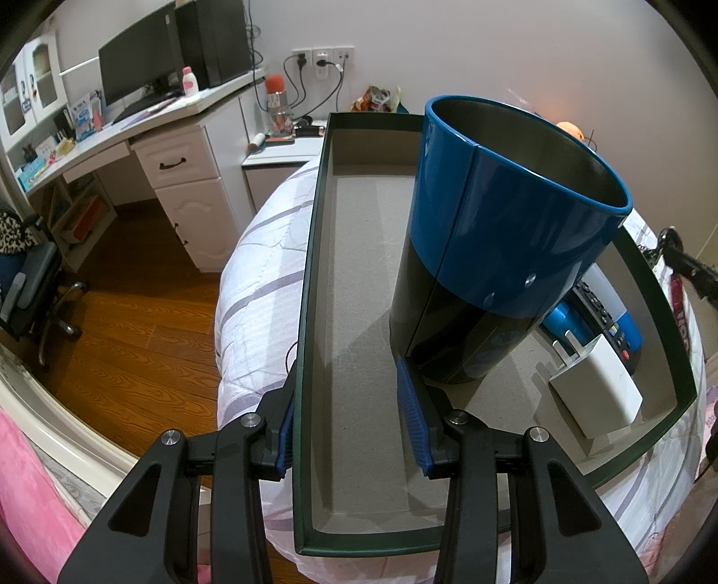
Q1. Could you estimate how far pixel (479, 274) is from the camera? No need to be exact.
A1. Looks like 7 centimetres.

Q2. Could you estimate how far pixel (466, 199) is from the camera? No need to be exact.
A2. Looks like 6 centimetres.

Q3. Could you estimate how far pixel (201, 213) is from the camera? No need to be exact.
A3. Looks like 82 centimetres.

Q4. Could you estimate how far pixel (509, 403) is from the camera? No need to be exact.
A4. Looks like 12 centimetres.

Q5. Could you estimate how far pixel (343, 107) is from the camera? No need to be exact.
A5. Looks like 95 centimetres.

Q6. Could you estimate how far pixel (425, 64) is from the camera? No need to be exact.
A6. Looks like 75 centimetres.

